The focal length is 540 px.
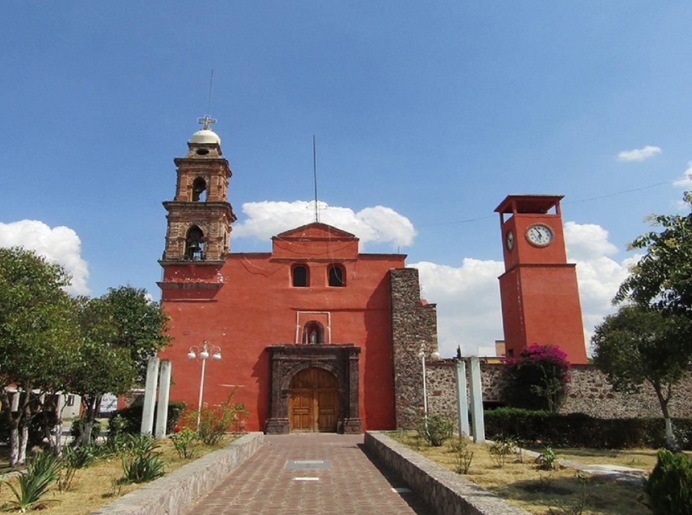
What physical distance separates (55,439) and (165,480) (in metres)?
10.9

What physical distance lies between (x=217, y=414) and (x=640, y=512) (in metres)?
14.7

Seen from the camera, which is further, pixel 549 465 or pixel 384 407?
pixel 384 407

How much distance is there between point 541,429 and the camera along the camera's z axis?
672 inches

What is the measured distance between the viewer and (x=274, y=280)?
22285 mm

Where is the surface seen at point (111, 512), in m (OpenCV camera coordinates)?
(-2.03, 2.21, 4.79)

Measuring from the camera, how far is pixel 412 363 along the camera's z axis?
21.1 meters

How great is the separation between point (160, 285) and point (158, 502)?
17.2 meters

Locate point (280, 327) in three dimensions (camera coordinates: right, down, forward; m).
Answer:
(-2.61, 2.76, 21.71)

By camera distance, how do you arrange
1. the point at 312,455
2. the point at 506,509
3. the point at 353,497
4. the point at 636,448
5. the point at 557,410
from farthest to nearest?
the point at 557,410
the point at 636,448
the point at 312,455
the point at 353,497
the point at 506,509

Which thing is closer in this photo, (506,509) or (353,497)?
(506,509)

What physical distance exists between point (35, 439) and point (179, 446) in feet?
39.4

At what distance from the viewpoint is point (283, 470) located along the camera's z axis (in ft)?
34.1

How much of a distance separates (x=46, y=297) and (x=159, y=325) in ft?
22.9

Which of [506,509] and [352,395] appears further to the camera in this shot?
[352,395]

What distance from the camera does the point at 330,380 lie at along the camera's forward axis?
69.3ft

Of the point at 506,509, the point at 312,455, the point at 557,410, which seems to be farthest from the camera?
the point at 557,410

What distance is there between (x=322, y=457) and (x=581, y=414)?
9483 mm

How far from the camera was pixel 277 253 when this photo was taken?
2265 centimetres

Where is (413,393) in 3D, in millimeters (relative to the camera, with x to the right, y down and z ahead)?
(2552, 5150, 20716)

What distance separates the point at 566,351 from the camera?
23106mm

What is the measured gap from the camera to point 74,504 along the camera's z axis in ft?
19.1

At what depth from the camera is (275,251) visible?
74.4 feet
